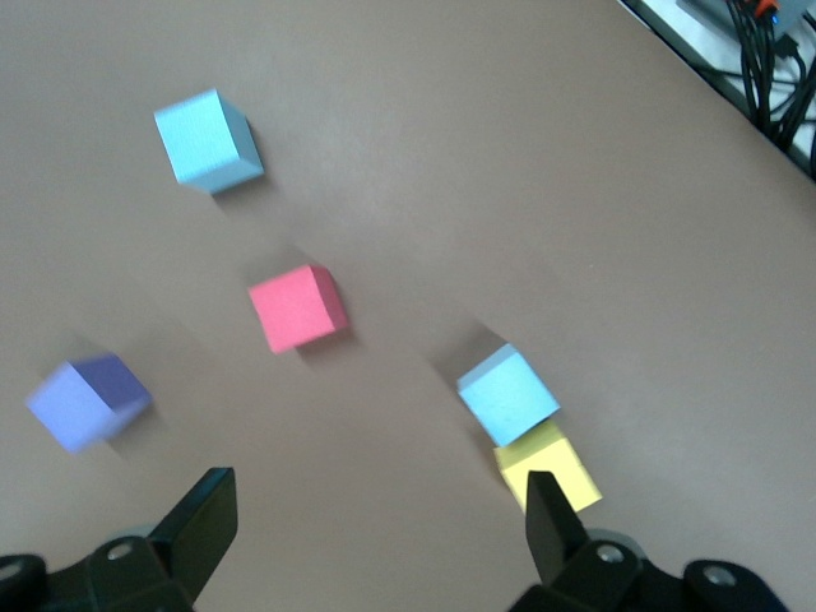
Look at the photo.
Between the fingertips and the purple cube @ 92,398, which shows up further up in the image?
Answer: The purple cube @ 92,398
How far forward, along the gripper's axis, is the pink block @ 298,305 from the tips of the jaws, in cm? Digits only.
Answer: 26.2
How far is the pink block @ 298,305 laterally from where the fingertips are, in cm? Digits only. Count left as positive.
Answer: 8.7
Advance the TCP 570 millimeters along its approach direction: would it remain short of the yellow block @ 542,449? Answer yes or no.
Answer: No
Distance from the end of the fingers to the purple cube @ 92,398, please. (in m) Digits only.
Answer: 0.394
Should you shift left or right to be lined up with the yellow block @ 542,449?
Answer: right
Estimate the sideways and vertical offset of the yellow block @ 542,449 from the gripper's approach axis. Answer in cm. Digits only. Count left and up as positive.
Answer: -11.9, -7.5
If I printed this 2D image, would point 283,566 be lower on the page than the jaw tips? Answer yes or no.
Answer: Yes
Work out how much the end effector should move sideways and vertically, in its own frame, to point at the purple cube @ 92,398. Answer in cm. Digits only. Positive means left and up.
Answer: 27.9, -4.1
